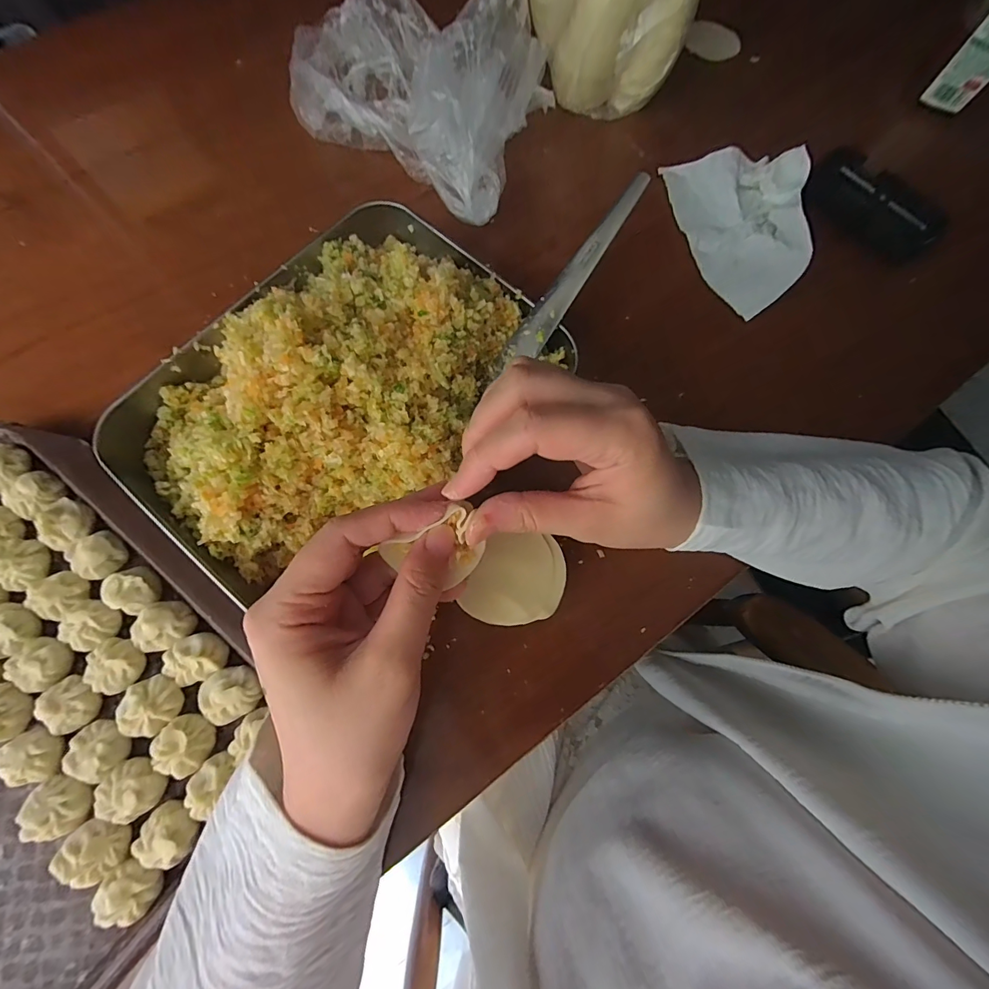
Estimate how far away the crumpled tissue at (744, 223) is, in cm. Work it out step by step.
Edge pixels: (736, 147), (736, 314)
Actual size ≈ 13.2 cm
Size in pixels = 314 - 147 = 167 px
Focal length ≈ 430 px
Distance from the camera = focal length × actual size / size in pixels = 430 × 13.2 / 167 = 34.0 cm
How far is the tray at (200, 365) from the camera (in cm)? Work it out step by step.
Edge pixels: (150, 520), (489, 267)
Actual size ≈ 26.7 cm
Size in pixels = √((489 - 150)² + (520 - 267)²) = 423 px
Distance from the camera = focal length × actual size / size in pixels = 430 × 26.7 / 423 = 27.1 cm
